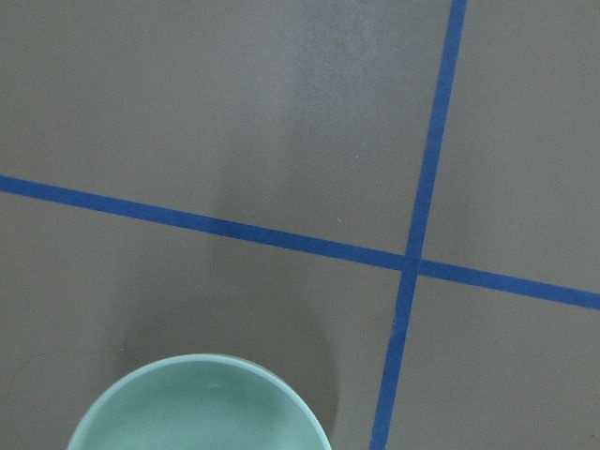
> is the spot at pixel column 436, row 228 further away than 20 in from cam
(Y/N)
N.
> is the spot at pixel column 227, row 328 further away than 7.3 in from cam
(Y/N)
Y.
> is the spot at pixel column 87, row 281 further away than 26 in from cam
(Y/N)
N.
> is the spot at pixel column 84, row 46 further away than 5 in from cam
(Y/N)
Y.
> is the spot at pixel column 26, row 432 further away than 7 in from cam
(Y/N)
Y.
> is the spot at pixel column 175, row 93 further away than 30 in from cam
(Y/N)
N.
